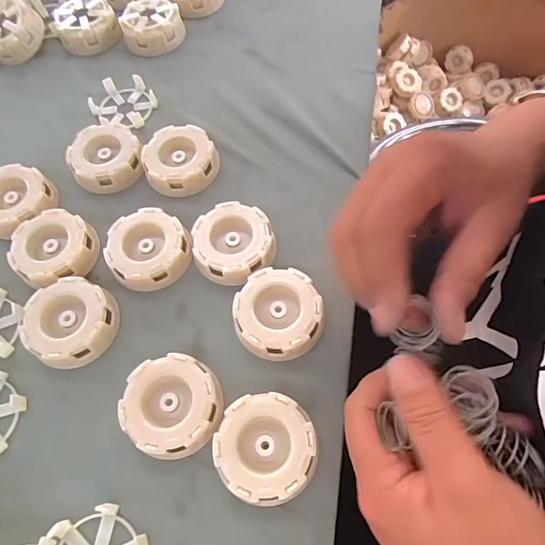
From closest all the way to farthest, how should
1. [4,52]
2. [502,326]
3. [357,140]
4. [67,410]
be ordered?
[502,326] < [67,410] < [357,140] < [4,52]

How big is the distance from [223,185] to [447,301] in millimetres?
221

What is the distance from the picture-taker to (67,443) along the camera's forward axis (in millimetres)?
274

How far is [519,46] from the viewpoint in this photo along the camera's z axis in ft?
3.092

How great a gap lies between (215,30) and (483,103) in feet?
2.681

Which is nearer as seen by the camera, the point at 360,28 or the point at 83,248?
the point at 83,248

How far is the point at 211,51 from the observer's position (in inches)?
16.72

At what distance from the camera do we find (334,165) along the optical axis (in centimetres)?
35.7

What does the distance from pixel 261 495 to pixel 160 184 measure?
0.241 m

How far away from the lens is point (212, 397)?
265mm

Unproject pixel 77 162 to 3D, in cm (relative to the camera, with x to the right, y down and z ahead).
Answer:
(-15.9, -9.0, 34.6)

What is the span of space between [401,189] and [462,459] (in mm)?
118

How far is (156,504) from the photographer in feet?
0.835

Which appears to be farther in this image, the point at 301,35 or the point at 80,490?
the point at 301,35

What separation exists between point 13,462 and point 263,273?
200mm

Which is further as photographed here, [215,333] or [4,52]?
[4,52]

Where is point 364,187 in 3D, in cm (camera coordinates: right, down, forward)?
(4.6, -4.2, 21.0)

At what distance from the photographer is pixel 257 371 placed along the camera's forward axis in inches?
11.41

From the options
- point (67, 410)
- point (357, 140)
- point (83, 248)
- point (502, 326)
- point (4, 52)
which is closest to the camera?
point (502, 326)

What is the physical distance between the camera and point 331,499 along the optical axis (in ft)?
0.837

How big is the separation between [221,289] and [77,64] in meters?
0.295

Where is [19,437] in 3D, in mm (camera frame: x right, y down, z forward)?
(-164, 107, 275)

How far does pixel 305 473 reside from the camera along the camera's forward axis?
0.242 meters
